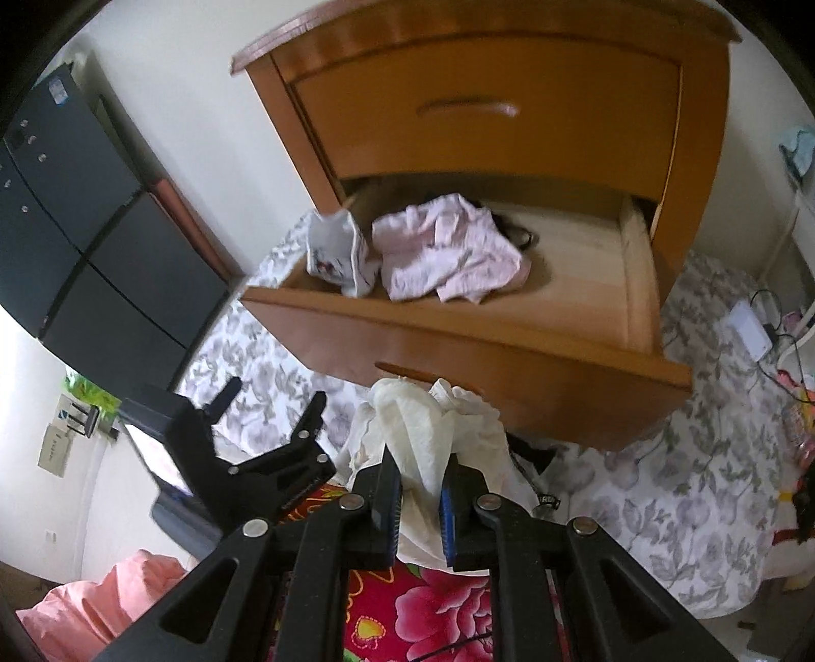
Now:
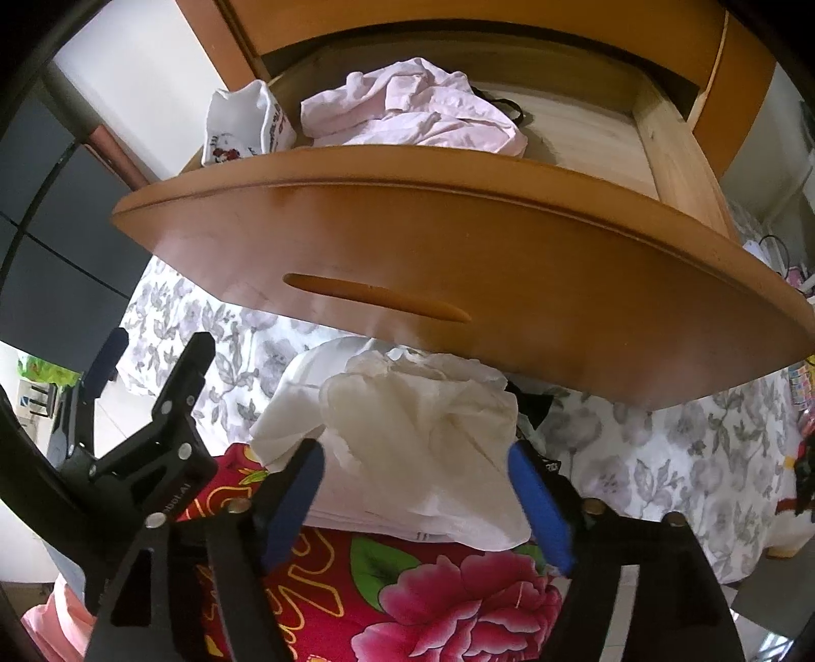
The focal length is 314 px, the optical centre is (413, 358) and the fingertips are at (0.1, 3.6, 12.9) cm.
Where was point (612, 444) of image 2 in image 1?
[603, 487]
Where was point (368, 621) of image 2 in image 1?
[410, 585]
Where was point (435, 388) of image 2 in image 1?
[448, 418]
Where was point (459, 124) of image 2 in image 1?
[484, 259]
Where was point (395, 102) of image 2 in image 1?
[441, 237]
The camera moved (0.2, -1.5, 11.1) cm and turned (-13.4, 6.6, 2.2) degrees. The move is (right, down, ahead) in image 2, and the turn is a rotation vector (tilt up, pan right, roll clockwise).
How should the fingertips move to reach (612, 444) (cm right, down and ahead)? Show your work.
In image 1: (603, 487)
Lens distortion: too large to triangulate
Depth ≈ 27.2 cm
Right of the camera ≈ 20.9 cm
Down from the camera ≈ 9.0 cm
From the fingertips = (right, down, depth) − fingertips = (20.9, 9.0, 27.2) − (0.1, 3.6, 12.9) = (20.8, 5.4, 14.3) cm
Is that point where the fingertips would close? no
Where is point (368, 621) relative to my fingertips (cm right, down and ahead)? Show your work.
In image 1: (410, 585)
Lens distortion: too large to triangulate
Depth ≈ 12.5 cm
Right of the camera ≈ -2.4 cm
Down from the camera ≈ 14.4 cm
From the fingertips = (right, down, depth) − fingertips = (-2.4, 14.4, 12.5) − (0.1, 3.6, 12.9) = (-2.5, 10.8, -0.4) cm
Is that point where the fingertips would close? no
